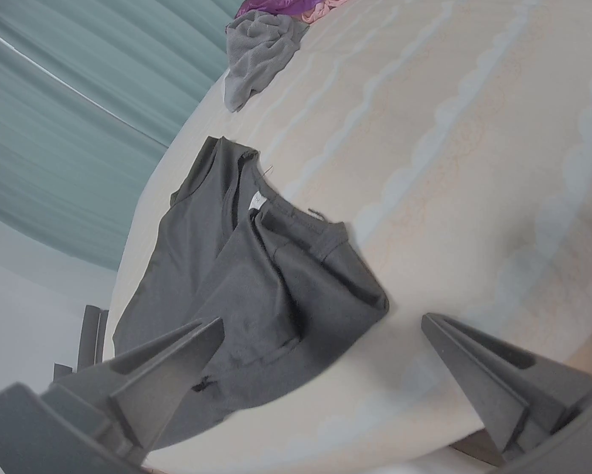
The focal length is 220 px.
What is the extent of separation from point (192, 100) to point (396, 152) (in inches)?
65.14

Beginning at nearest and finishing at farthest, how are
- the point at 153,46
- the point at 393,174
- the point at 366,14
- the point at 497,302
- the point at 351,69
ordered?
the point at 497,302 < the point at 393,174 < the point at 351,69 < the point at 366,14 < the point at 153,46

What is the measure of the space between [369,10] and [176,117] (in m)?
1.556

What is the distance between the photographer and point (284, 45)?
299 millimetres

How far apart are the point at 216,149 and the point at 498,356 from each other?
381 millimetres

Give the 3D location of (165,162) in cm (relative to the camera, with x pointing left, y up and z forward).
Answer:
(64.1, 34.2, 95.0)

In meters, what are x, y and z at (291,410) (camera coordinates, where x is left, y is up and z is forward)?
(0.005, -0.103, 0.113)

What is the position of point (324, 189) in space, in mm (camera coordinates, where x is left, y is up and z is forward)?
(-21, 34, 155)

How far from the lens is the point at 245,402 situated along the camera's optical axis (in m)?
0.130

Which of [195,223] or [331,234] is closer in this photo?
[331,234]

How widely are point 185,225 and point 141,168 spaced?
166.7cm

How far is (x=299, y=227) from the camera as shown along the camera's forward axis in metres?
0.155

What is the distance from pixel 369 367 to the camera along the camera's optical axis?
95mm

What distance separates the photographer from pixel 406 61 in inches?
5.25

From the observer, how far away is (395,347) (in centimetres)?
9.1

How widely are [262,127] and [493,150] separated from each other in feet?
0.843

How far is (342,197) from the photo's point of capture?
0.141 m

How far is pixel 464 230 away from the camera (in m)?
0.083

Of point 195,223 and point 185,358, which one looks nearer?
point 185,358

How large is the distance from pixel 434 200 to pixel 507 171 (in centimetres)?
3.9

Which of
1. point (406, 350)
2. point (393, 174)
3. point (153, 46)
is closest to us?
point (406, 350)

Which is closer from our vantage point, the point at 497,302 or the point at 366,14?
the point at 497,302

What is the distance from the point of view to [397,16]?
15.9 cm
